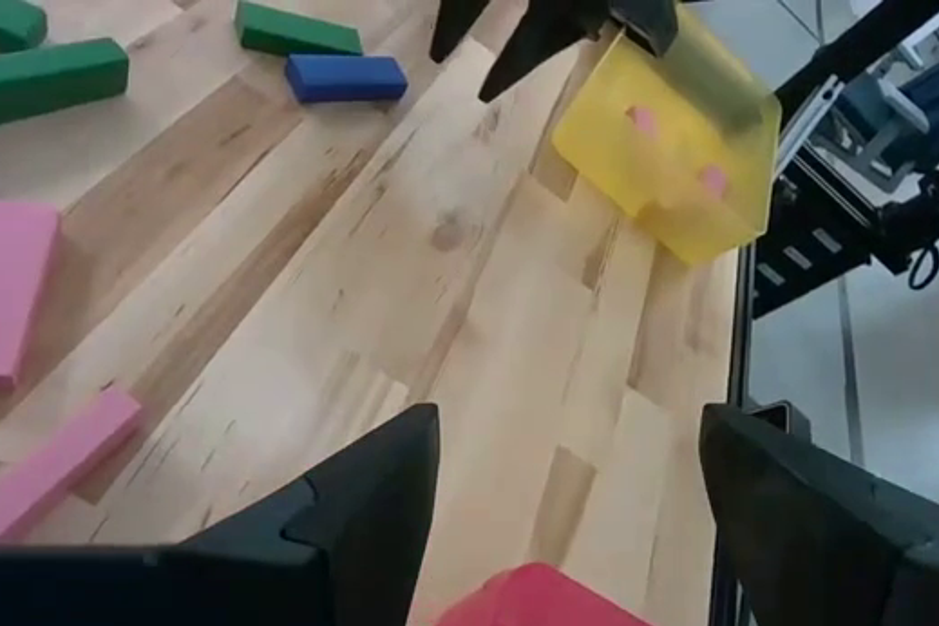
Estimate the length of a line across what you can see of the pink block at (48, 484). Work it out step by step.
Physical size ~ 1.8 cm
Opposite edges: (25, 458), (61, 499)
Size in the image = sqrt((61 - 25)**2 + (499 - 458)**2) = 55 px
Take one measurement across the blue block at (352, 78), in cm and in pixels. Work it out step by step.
Physical size ~ 7.5 cm
Opposite edges: (288, 78), (406, 78)
Size in the image = 406 - 288 = 118 px
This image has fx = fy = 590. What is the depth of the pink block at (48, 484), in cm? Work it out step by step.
Distance = focal length * physical size / size in the image = 590 * 1.8 / 55 = 19.3 cm
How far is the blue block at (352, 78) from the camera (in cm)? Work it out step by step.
Distance = focal length * physical size / size in the image = 590 * 7.5 / 118 = 37.5 cm
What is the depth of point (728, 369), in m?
0.477
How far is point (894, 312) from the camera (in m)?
2.883
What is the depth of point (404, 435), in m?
0.089
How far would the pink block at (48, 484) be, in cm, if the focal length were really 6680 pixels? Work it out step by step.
Distance = focal length * physical size / size in the image = 6680 * 1.8 / 55 = 218.6 cm
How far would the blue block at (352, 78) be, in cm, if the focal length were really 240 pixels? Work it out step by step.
Distance = focal length * physical size / size in the image = 240 * 7.5 / 118 = 15.3 cm
